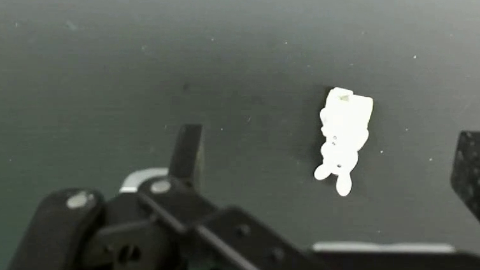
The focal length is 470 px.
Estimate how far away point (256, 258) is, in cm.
8.4
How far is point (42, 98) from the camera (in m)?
0.46
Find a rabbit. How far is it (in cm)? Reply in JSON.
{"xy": [345, 124], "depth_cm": 40.1}
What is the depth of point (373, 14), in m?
0.40
